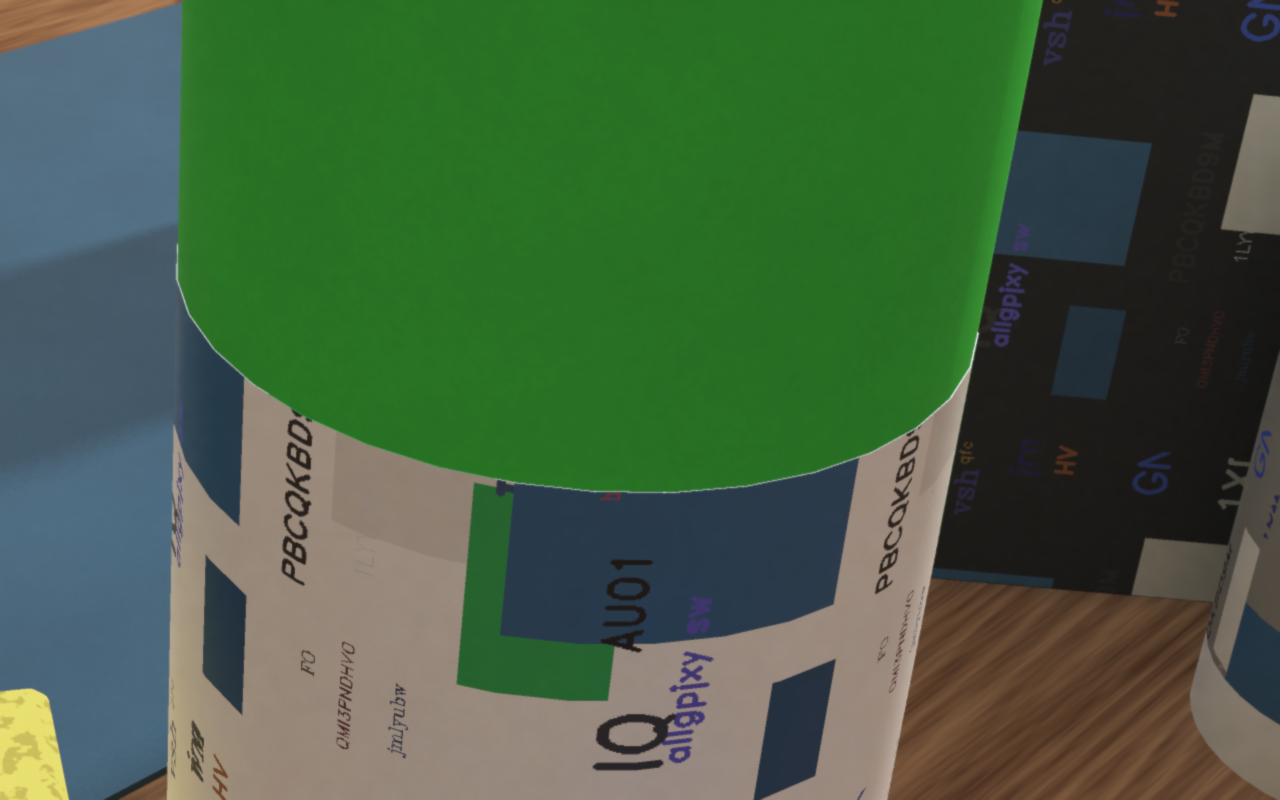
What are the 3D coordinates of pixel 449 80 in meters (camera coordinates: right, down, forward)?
(-0.017, -0.028, 0.237)

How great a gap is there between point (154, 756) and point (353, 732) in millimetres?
186

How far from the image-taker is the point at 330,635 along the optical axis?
0.895ft

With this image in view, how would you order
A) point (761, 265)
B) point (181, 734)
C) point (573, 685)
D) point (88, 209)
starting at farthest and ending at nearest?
point (88, 209), point (181, 734), point (573, 685), point (761, 265)

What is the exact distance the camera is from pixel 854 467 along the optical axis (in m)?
0.27

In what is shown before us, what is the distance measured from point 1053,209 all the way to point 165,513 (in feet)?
0.59

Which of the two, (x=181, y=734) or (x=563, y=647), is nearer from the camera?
(x=563, y=647)

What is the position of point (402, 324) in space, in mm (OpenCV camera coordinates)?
(-22, -7, 251)

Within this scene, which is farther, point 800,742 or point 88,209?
point 88,209

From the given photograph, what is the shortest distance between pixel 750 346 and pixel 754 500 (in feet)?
0.06

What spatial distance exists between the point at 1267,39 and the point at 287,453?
25.5cm

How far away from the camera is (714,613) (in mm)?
267

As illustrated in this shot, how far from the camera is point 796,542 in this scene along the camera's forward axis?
0.877 feet

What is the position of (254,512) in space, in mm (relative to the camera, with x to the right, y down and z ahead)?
(-40, 12, 274)

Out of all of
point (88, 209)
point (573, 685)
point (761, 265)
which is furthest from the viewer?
point (88, 209)

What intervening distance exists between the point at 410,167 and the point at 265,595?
5.7 cm

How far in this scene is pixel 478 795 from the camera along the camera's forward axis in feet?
0.91

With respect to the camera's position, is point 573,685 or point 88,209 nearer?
point 573,685

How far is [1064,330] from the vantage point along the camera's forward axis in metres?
0.49

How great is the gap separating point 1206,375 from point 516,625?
0.27 metres

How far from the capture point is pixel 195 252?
0.27 m

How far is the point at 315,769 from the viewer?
0.28 meters

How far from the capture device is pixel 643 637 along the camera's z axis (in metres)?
0.27
